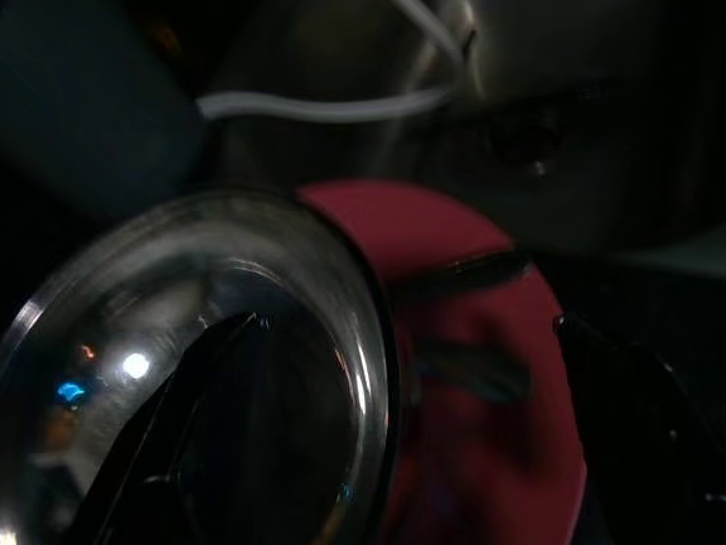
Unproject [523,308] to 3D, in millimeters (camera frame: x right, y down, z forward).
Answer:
(59, 13, 189)

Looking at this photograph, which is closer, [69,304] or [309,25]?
[69,304]

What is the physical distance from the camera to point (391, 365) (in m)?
0.122

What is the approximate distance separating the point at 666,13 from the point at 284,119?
13.10 inches

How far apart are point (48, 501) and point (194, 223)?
9.2 centimetres

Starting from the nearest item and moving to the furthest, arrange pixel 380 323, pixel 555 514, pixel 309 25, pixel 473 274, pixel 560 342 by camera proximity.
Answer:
pixel 560 342, pixel 380 323, pixel 555 514, pixel 473 274, pixel 309 25

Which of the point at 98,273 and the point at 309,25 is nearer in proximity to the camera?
the point at 98,273

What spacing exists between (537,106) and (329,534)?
1.597ft

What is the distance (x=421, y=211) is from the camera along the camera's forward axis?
228mm

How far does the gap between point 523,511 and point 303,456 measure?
78 millimetres

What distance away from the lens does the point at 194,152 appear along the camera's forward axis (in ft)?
1.107

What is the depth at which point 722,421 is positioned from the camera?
0.174 m

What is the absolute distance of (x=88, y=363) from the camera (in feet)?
0.542

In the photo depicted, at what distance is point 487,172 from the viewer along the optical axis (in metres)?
0.498

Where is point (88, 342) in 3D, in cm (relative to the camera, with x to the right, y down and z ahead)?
(-8.9, 2.3, 16.7)

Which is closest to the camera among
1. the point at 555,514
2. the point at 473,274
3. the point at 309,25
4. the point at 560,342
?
the point at 560,342

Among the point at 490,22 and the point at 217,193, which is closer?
the point at 217,193

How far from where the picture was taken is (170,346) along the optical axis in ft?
0.541

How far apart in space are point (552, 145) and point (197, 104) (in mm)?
322

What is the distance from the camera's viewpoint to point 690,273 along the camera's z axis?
0.658 feet

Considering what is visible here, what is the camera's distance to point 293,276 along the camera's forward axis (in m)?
0.150

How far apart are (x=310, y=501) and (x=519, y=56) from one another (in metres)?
0.498

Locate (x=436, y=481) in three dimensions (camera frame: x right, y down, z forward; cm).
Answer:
(2.6, 7.4, 18.1)
